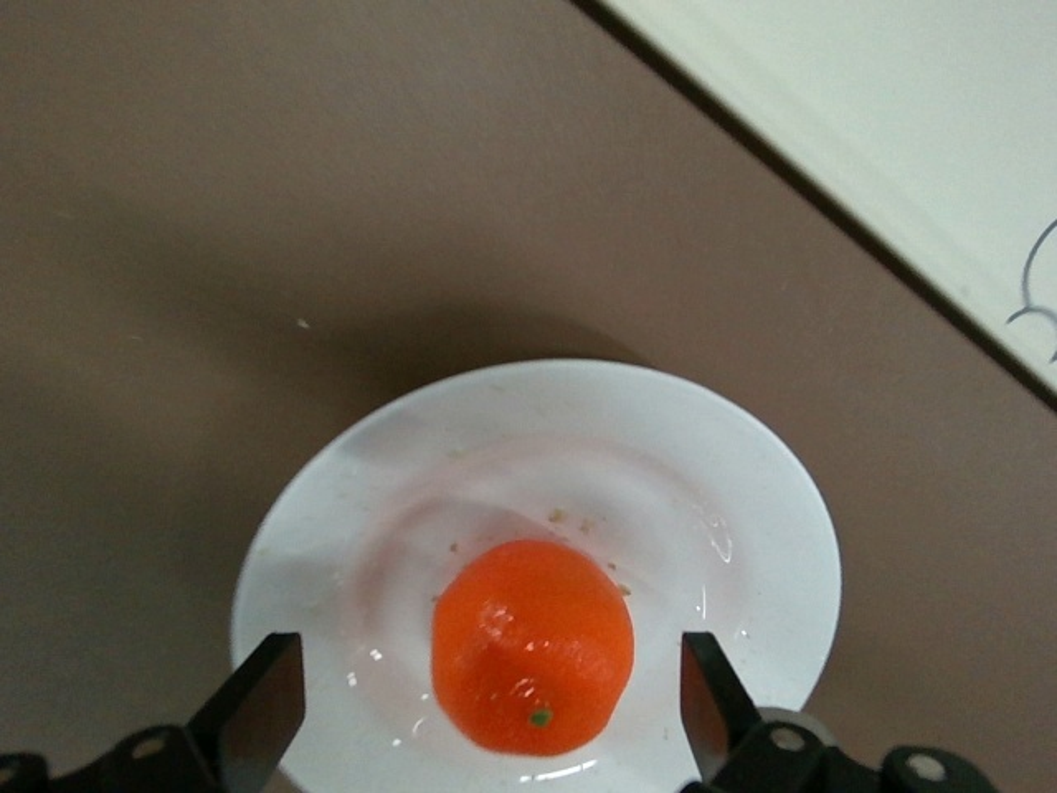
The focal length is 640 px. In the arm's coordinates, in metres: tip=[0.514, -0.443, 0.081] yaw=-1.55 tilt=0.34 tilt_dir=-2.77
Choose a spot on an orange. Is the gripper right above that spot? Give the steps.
Orange: pixel (532, 646)
Where the gripper would land: (479, 491)
Offset right in the image ≈ 0.013 m
Offset up in the image ≈ -0.023 m
Image right, in the arm's axes = (cos(yaw), sin(yaw)) = (cos(-1.55), sin(-1.55)) = (0.021, -1.000)
Image up, in the arm's axes = (-sin(yaw), cos(yaw)) = (1.000, 0.021)
Move = offset right * image right + offset up * image up = 0.013 * (0.021, -1.000) + (-0.023) * (1.000, 0.021) = (-0.023, -0.013) m
Goal = tip + move = (0.514, -0.443) + (-0.023, -0.013) = (0.491, -0.456) m
Length of the move = sqrt((-0.023)^2 + (-0.013)^2) = 0.026 m
Lined up (within 0.02 m)? 0.026 >= 0.02, so no
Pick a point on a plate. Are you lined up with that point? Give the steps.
Plate: pixel (332, 479)
Where the gripper would land: (479, 491)
Offset right in the image ≈ -0.048 m
Offset up in the image ≈ 0.017 m
Image right, in the arm's axes = (cos(yaw), sin(yaw)) = (cos(-1.55), sin(-1.55)) = (0.021, -1.000)
Image up, in the arm's axes = (-sin(yaw), cos(yaw)) = (1.000, 0.021)
Move = offset right * image right + offset up * image up = -0.048 * (0.021, -1.000) + 0.017 * (1.000, 0.021) = (0.016, 0.048) m
Goal = tip + move = (0.514, -0.443) + (0.016, 0.048) = (0.530, -0.395) m
Length of the move = sqrt(0.016^2 + 0.048^2) = 0.051 m
Lined up (within 0.02 m)? 0.051 >= 0.02, so no
